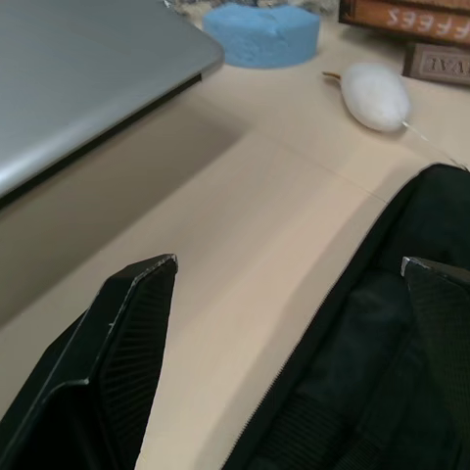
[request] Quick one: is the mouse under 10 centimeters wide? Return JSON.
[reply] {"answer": true}
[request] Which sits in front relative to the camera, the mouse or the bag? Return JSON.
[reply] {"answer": "bag"}
